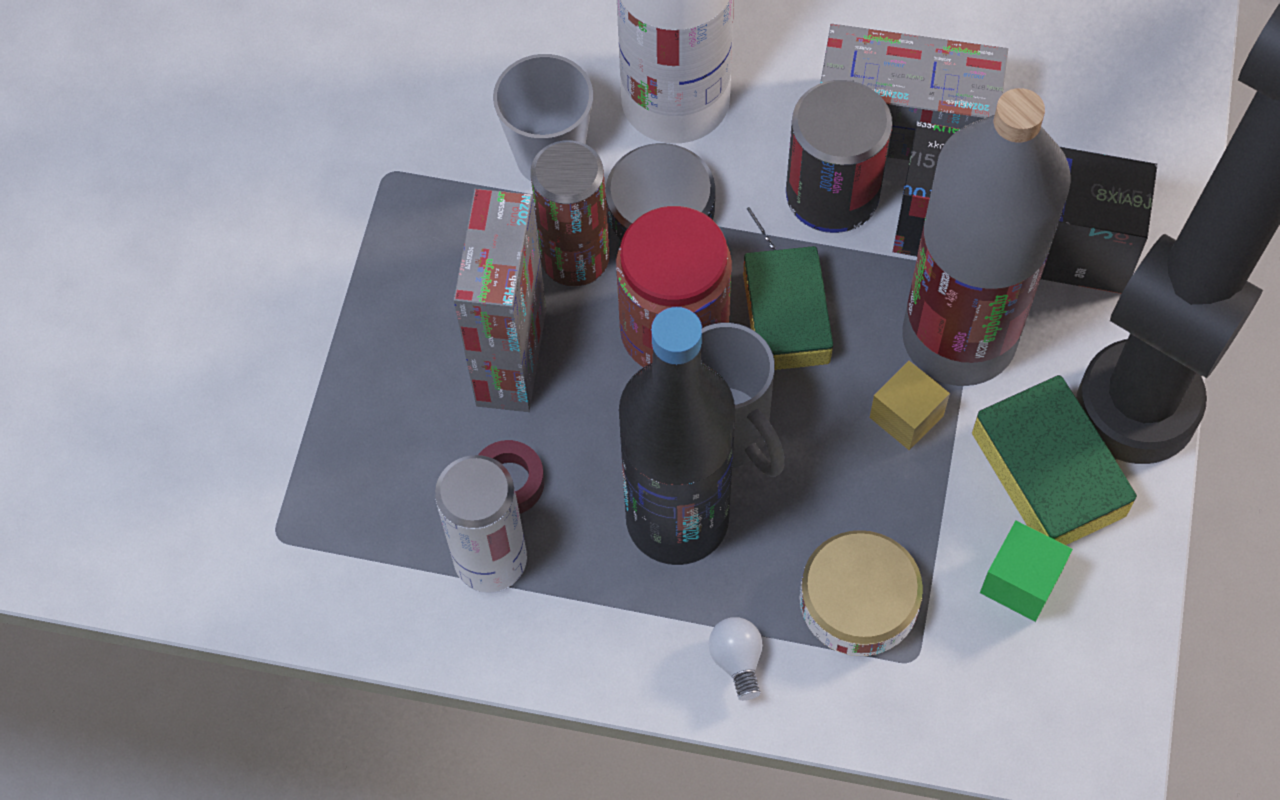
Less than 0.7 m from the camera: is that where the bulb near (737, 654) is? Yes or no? no
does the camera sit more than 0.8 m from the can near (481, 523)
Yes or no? yes
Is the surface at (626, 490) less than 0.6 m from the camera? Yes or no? no
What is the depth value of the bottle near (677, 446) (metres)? 1.3 m
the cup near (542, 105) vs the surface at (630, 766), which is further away the surface at (630, 766)
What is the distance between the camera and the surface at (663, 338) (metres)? 1.2 m
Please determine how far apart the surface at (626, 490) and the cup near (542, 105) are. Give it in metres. 0.4 m
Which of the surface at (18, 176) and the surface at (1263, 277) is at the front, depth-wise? the surface at (18, 176)
